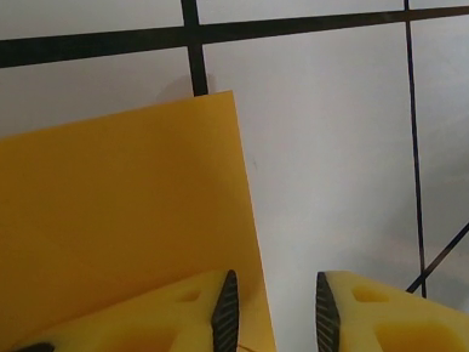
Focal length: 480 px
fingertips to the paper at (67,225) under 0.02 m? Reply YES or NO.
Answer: NO.
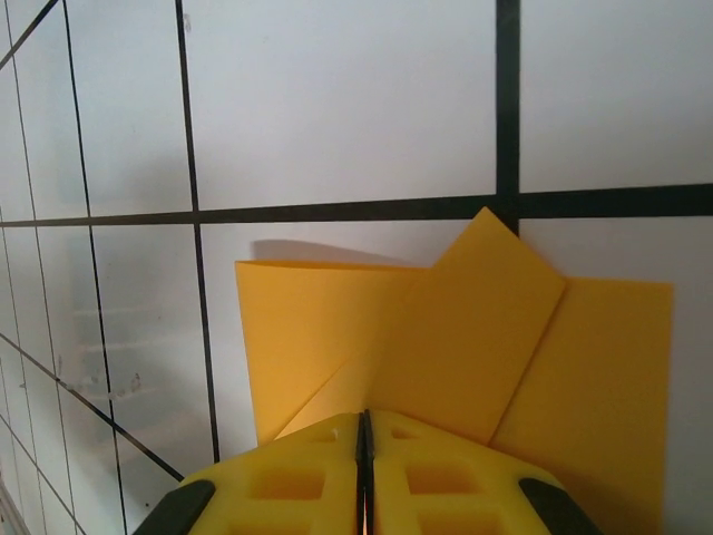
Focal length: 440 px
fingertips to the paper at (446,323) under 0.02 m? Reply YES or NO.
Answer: NO.
